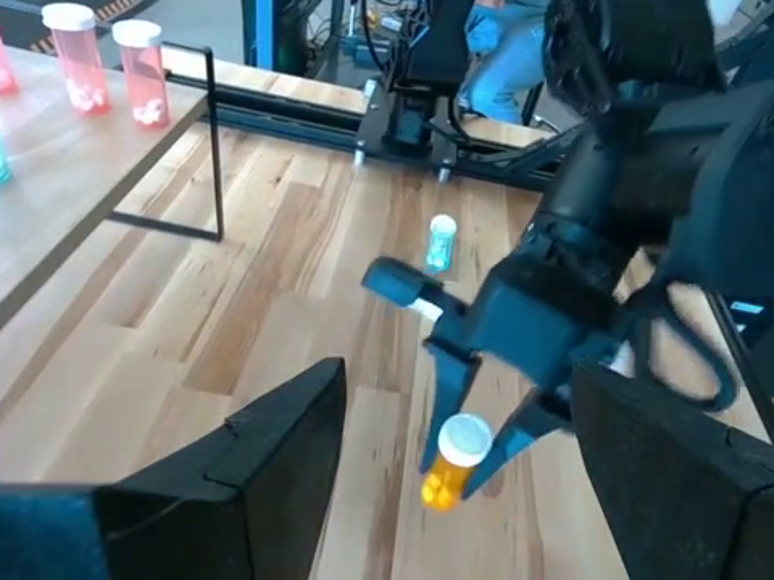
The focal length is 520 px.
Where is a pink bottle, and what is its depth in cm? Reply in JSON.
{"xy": [89, 103], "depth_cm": 34.8}
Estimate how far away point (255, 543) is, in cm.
6.0
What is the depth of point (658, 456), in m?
0.076
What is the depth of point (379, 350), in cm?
44.1
